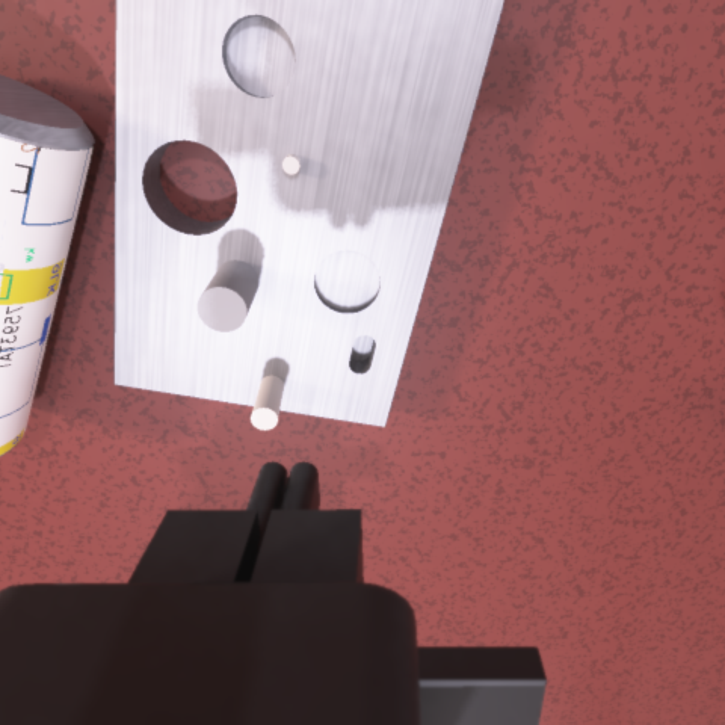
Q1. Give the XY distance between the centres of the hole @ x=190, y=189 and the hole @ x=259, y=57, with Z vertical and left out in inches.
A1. about 1.9 inches

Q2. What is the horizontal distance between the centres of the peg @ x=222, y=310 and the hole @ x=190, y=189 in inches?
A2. about 1.4 inches

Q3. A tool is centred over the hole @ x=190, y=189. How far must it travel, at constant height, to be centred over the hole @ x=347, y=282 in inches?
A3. about 2.5 inches

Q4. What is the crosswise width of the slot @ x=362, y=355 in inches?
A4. about 0.4 inches

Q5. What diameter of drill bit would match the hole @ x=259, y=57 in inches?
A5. about 0.9 inches

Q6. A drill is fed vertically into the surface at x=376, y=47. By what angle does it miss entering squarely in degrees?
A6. about 0 degrees

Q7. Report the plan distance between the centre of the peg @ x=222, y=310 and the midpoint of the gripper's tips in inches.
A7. about 1.2 inches

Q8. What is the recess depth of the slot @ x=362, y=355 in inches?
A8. about 0.4 inches

